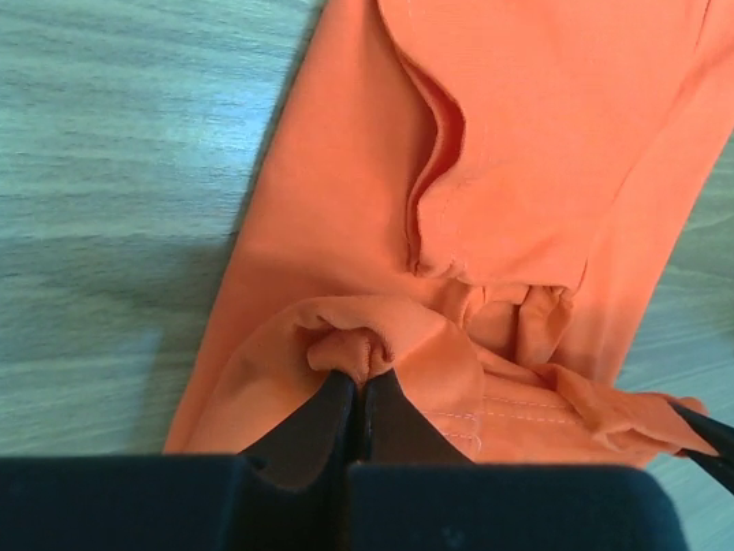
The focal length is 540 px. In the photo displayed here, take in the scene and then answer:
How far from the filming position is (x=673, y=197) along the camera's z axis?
0.262 m

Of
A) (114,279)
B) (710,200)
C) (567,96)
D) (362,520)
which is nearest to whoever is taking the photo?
(362,520)

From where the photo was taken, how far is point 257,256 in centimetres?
17.0

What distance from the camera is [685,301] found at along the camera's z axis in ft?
1.040

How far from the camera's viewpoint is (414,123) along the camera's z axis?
18.4 centimetres

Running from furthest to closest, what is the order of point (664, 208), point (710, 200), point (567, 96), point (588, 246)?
point (710, 200) > point (664, 208) > point (588, 246) > point (567, 96)

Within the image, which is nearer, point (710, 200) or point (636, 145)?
point (636, 145)

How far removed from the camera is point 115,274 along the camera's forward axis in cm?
15.2

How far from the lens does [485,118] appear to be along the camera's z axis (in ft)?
0.622

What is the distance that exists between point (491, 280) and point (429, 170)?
52 mm

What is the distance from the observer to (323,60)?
0.163m

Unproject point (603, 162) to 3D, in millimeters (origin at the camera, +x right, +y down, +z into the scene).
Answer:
(102, -49, 227)

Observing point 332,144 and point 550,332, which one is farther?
point 550,332

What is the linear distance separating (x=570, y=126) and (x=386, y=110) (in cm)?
8.3

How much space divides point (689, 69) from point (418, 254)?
160 millimetres

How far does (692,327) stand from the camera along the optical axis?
331 mm

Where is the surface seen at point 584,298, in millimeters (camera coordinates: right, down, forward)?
(103, 11, 249)

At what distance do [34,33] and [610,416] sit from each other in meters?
0.219

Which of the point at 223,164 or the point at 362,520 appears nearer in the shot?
the point at 362,520

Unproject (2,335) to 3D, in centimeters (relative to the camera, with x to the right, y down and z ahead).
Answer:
(-9.6, 1.6, 14.2)

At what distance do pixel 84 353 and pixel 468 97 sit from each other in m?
0.146

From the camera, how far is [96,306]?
0.500 ft

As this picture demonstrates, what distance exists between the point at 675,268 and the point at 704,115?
0.091 m
